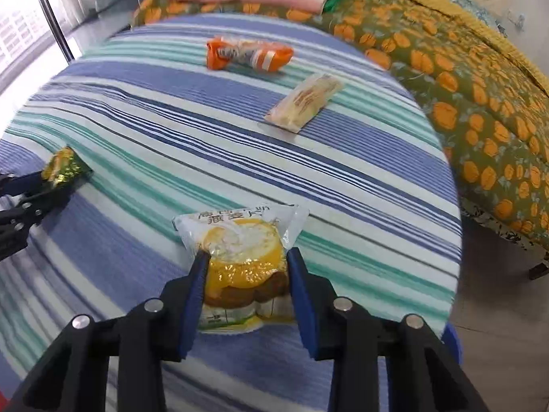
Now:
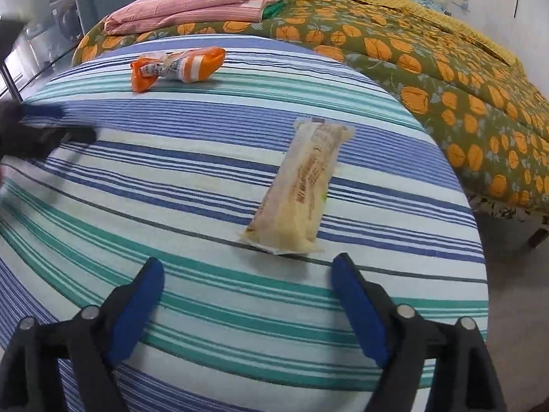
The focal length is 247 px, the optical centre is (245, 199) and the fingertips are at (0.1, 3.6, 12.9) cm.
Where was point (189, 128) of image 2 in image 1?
[261, 113]
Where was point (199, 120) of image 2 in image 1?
[269, 108]
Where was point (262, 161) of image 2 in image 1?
[318, 152]
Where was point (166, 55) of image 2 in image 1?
[240, 42]
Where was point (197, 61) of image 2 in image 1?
[269, 56]
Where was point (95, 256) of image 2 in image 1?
[182, 200]
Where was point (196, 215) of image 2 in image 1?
[265, 183]
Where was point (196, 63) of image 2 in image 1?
[268, 57]
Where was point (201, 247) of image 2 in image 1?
[266, 205]
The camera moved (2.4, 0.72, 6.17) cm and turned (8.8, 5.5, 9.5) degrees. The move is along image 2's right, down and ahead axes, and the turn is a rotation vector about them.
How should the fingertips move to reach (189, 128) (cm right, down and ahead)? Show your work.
Match in image 1: (261, 113)
Lens distortion: small
With the camera's turn undone = (261, 113) rotated by (-8.8, -5.5, -9.5) degrees = (226, 154)
Parallax in x = 226 − 189 = 37 px
Pixels from centre = 226 − 245 = -19 px
Depth = (focal length × move right − pixels from centre × move ahead) / parallax = (247 × 2.4 − (-19) × 6.17) / 37 = (592.8 − (-117.23)) / 37 = 710.03 / 37 = 19.2 cm
Right of the camera ≈ -4.6 cm
Down from the camera ≈ -5.8 cm
From the fingertips = (right, down, depth) − fingertips = (-4.6, -5.8, 19.2) − (0.1, 3.6, 12.9) = (-4.7, -9.4, 6.3) cm
Is that point where the fingertips would close? no
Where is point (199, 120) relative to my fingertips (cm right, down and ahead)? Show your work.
Match in image 1: (269, 108)
Lens distortion: small
With the camera's turn undone = (269, 108) rotated by (-8.8, -5.5, -9.5) degrees = (233, 148)
Parallax in x = 233 − 199 = 34 px
Pixels from centre = 233 − 245 = -12 px
Depth = (focal length × move right − pixels from centre × move ahead) / parallax = (247 × 2.4 − (-12) × 6.17) / 34 = (592.8 − (-74.04)) / 34 = 666.84 / 34 = 19.6 cm
Right of the camera ≈ -3.8 cm
Down from the camera ≈ -6.6 cm
From the fingertips = (right, down, depth) − fingertips = (-3.8, -6.6, 19.6) − (0.1, 3.6, 12.9) = (-3.9, -10.2, 6.7) cm
Is that point where the fingertips would close? no
